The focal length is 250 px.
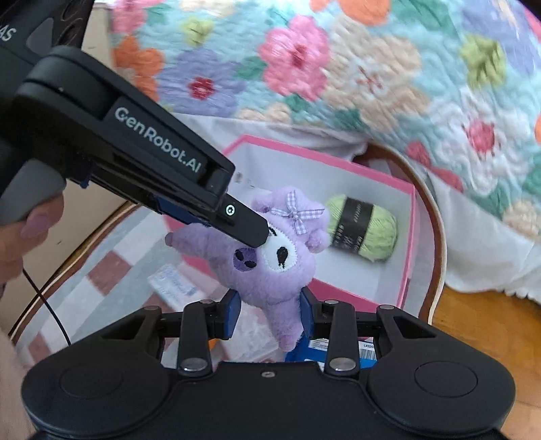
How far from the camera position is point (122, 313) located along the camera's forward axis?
1.006 ft

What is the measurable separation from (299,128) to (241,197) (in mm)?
164

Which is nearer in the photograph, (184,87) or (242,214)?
(242,214)

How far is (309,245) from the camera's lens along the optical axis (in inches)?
6.59

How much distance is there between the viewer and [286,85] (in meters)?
0.381

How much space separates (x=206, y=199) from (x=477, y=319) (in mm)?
461

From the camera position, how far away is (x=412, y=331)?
0.240 feet

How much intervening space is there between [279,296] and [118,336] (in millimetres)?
84

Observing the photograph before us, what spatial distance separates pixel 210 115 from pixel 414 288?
464 millimetres

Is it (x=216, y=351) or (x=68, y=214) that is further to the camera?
(x=68, y=214)

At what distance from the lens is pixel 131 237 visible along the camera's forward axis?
396mm

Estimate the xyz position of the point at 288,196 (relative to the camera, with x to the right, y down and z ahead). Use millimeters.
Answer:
(14, -26, 175)

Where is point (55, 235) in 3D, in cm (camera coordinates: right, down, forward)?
(-36.9, 0.2, 32.1)

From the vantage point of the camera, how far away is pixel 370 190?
1.167 feet

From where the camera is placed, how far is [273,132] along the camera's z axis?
43.7cm

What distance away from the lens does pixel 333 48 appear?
26.1cm

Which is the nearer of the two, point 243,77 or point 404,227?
point 404,227
